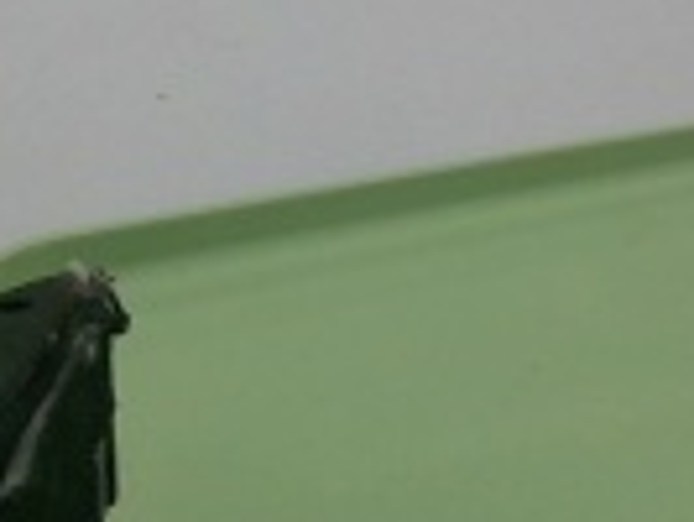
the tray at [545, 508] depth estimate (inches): 9
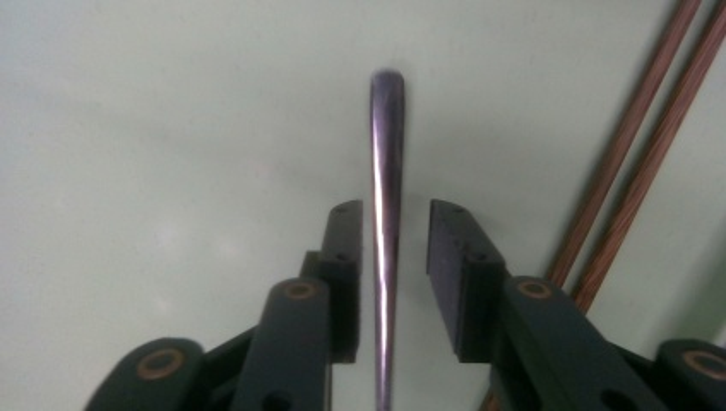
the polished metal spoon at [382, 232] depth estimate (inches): 4
